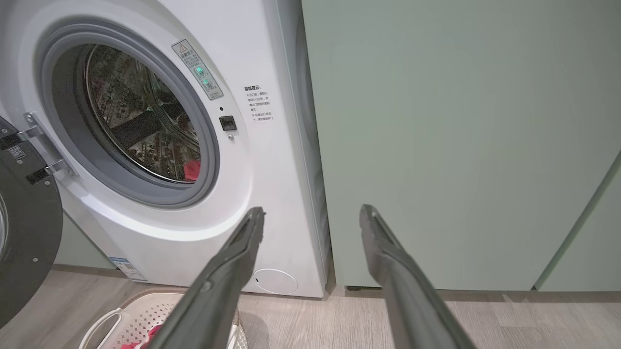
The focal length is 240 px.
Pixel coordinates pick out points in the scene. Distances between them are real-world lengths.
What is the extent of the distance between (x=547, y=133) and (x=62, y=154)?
2.715 ft

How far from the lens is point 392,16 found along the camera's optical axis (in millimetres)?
245

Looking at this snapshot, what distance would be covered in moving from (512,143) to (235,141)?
39.5 centimetres

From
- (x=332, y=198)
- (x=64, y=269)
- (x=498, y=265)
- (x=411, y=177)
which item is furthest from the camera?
(x=64, y=269)

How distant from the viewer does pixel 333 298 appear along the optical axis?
0.594 m

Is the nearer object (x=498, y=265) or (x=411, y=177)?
(x=411, y=177)

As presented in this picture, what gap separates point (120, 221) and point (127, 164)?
133mm

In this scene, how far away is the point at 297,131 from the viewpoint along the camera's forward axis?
34.3 centimetres

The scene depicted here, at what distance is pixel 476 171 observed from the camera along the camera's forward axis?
335 mm

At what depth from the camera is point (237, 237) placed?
84 millimetres

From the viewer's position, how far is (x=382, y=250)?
0.243 feet

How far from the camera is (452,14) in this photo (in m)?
0.236

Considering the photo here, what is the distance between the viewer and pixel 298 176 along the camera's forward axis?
1.247 feet

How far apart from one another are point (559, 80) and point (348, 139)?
0.831ft

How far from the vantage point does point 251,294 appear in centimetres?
64.0

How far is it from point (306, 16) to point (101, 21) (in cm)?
29.0

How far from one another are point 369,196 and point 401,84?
6.99 inches

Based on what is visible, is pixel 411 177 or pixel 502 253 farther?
pixel 502 253

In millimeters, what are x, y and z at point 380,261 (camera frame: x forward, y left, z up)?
(75, -22, -27)

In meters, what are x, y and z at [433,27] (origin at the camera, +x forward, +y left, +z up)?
(0.245, -0.131, 0.159)

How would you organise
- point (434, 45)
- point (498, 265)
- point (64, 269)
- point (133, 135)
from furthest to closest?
point (64, 269)
point (133, 135)
point (498, 265)
point (434, 45)

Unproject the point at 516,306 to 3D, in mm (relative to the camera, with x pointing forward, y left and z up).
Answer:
(527, -477, -303)

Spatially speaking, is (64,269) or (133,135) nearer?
(133,135)
